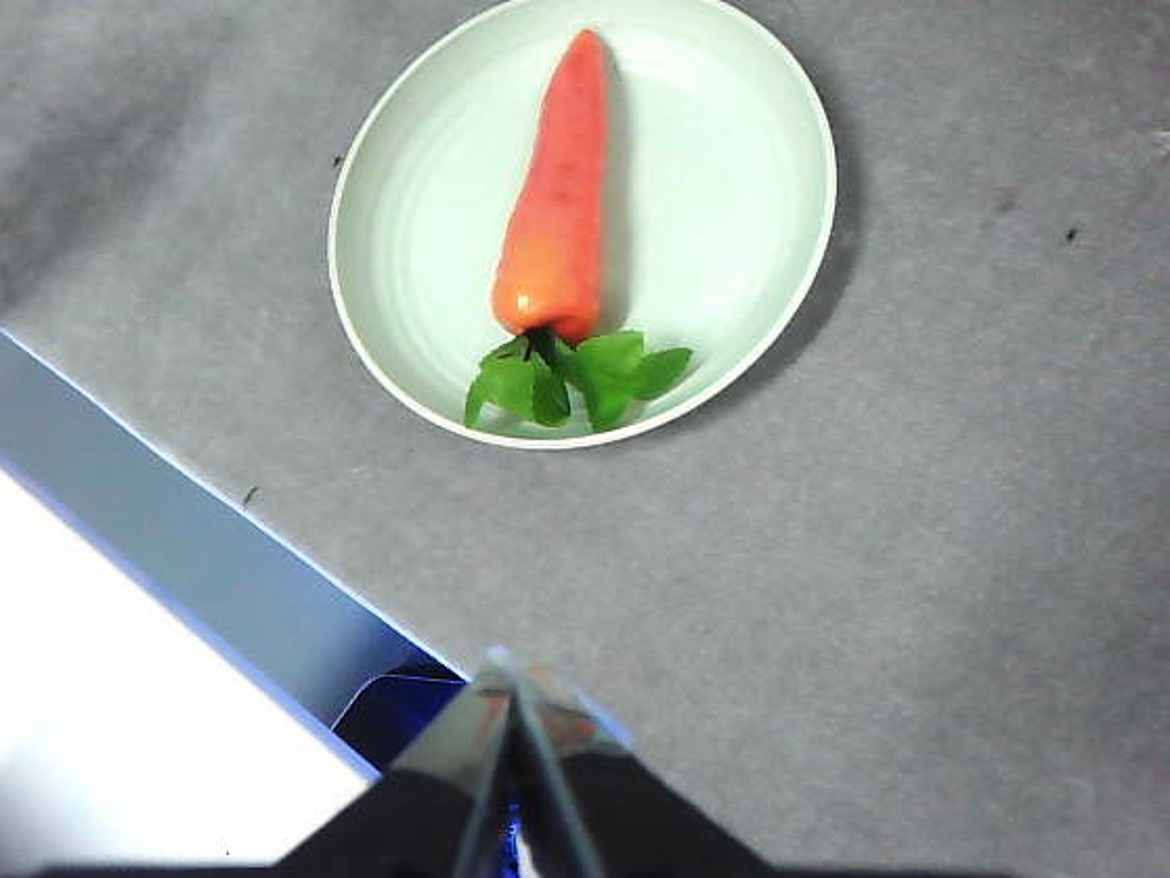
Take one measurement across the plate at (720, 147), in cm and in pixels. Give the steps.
Real size ≈ 19.8 cm
Edge pixels: (330, 224), (831, 224)
Size in the image = 831 − 330 = 501 px
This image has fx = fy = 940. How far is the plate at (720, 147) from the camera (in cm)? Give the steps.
Distance from the camera = focal length × real size ÷ size in the image = 940 × 19.8 ÷ 501 = 37.1 cm
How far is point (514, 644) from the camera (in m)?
0.356
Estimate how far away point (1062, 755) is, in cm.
29.9
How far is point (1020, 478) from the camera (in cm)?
32.2
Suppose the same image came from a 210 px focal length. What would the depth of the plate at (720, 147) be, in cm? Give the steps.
Distance from the camera = focal length × real size ÷ size in the image = 210 × 19.8 ÷ 501 = 8.3 cm
